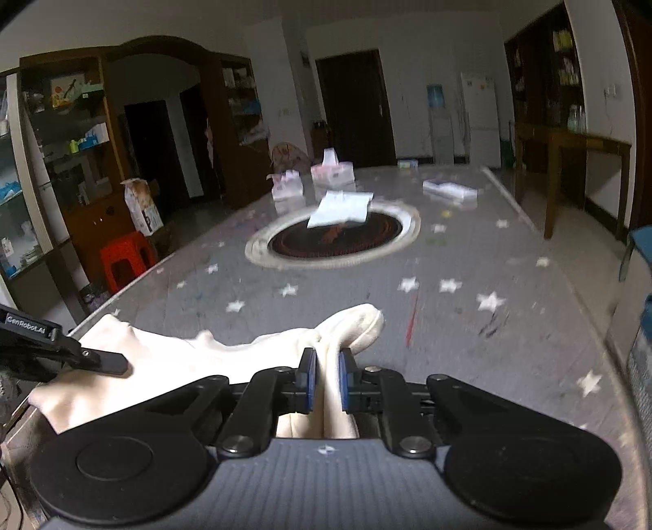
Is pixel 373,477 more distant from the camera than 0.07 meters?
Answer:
No.
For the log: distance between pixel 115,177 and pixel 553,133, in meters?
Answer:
3.28 meters.
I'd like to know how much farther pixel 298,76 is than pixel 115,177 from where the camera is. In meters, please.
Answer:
1.77 meters.
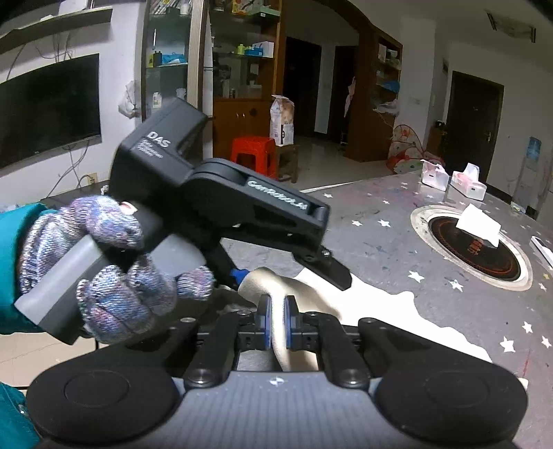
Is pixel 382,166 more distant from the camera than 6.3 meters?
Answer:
No.
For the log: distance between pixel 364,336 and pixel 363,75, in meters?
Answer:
4.14 meters.
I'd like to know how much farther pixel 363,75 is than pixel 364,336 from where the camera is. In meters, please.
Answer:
3.04 meters.
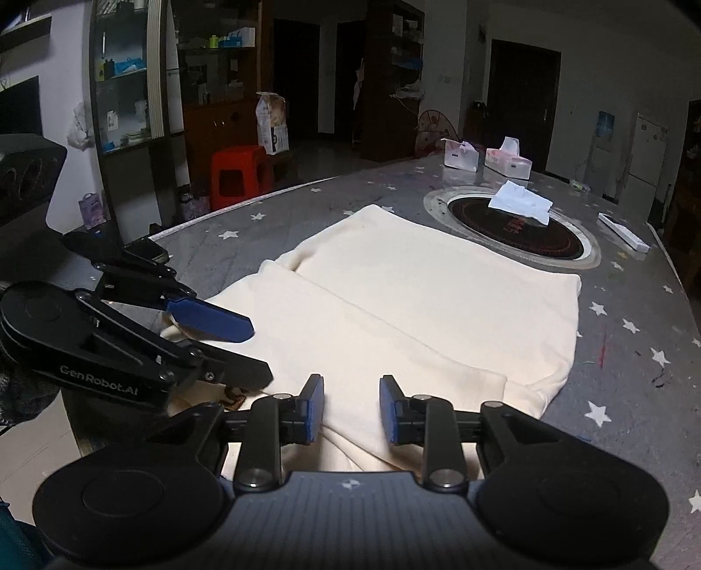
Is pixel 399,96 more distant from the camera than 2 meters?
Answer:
Yes.
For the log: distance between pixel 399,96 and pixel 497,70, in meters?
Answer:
1.74 meters.
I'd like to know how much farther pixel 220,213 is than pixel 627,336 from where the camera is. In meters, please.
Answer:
0.20 meters.
